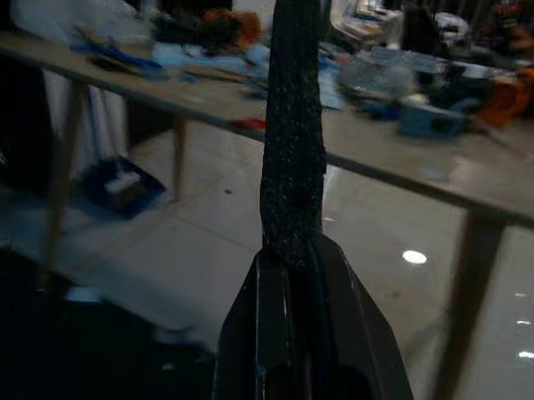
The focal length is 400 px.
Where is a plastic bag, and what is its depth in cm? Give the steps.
Position in the image: (49, 12)
Opposite edges: (11, 13), (134, 16)
Size in pixels = sqrt((134 - 11)**2 + (16 - 13)**2) = 123 px
True size ~ 28.0 cm
Distance = focal length * true size / size in pixels = 400 * 28.0 / 123 = 91.1 cm
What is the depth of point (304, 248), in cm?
9.8
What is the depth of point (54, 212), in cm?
103.9
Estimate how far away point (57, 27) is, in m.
0.870
